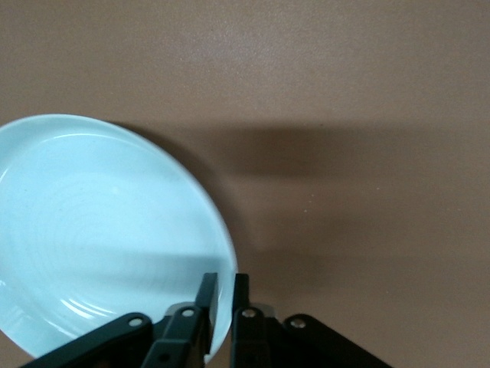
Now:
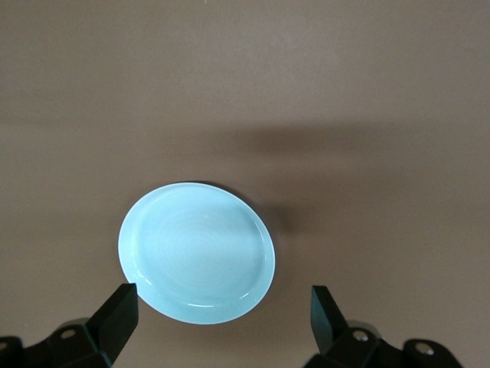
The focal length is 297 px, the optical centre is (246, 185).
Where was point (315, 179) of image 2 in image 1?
[323, 123]
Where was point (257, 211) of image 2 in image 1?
[210, 185]
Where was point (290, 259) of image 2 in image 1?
[268, 277]
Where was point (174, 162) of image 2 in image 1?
[53, 80]
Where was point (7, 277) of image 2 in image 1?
out of view
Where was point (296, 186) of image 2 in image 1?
[286, 137]
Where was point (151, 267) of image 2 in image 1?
[19, 277]
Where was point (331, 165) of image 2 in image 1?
[359, 96]
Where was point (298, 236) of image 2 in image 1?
[284, 235]
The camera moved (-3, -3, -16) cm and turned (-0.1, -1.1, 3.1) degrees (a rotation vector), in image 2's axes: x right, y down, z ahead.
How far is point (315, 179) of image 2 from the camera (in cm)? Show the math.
Match in image 1: (323, 123)
Lens distortion: small
Without the rotation = (323, 123) rotated by (0.1, 1.1, -3.1) degrees = (326, 118)
Disparity in y = 118 − 179 = -61 px
Pixels from centre = 118 − 185 = -67 px
Depth = (focal length × move down − pixels from centre × move ahead) ÷ disparity = (297 × (-3) − (-67) × (-16)) ÷ (-61) = (-891 − 1072) ÷ (-61) = -1963 ÷ (-61) = 32.2 cm
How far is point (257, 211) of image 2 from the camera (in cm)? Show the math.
Match in image 1: (210, 185)
Lens distortion: small
Without the rotation = (210, 185) rotated by (0.1, 1.1, -3.1) degrees = (216, 186)
Disparity in x = 216 − 257 = -41 px
Pixels from centre = 216 − 246 = -30 px
Depth = (focal length × move right − pixels from centre × move ahead) ÷ disparity = (297 × (-3) − (-30) × (-16)) ÷ (-41) = (-891 − 480) ÷ (-41) = -1371 ÷ (-41) = 33.4 cm
